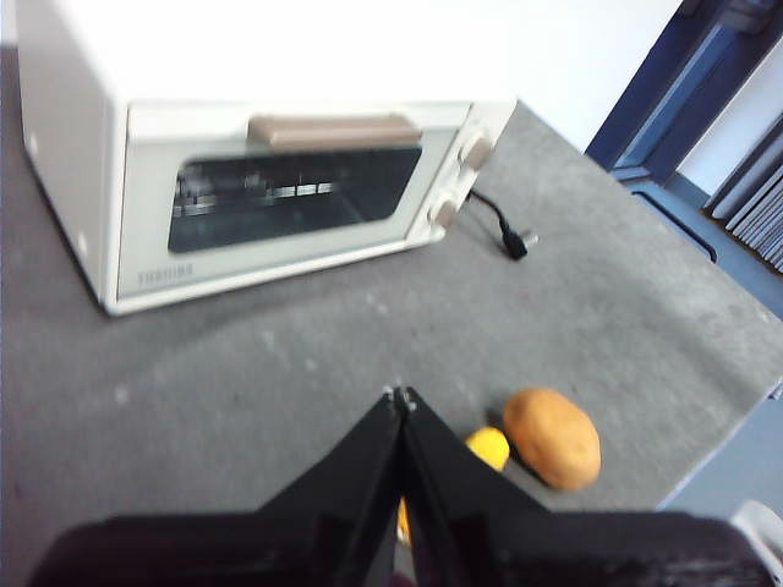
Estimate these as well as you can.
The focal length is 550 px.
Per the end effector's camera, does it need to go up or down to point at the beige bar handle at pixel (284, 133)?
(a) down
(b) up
(b) up
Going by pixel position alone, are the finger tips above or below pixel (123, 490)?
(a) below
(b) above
(b) above
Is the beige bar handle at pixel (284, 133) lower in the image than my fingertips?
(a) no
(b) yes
(a) no
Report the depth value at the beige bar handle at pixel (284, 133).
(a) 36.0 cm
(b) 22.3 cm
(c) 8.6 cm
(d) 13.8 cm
(a) 36.0 cm
